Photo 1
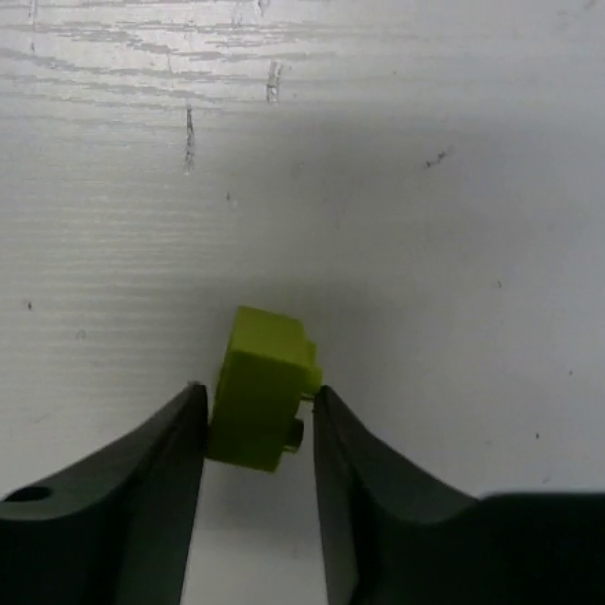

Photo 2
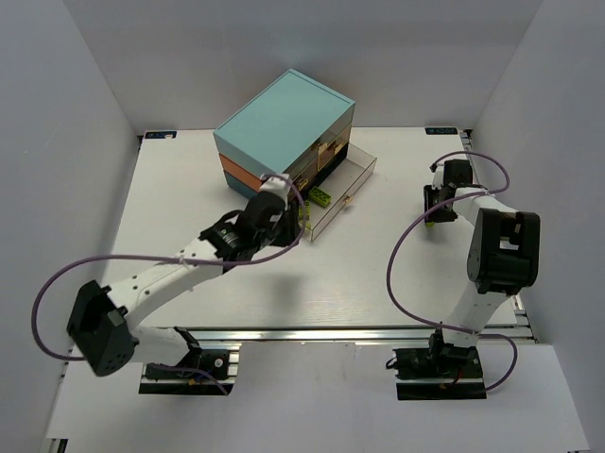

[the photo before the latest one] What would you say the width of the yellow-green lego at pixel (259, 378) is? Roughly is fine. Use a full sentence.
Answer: To fit around the yellow-green lego at pixel (259, 378), the fingers should spread 21mm.
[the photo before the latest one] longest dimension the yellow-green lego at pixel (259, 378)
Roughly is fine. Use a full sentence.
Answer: The object referred to as the yellow-green lego at pixel (259, 378) is roughly 42mm long.
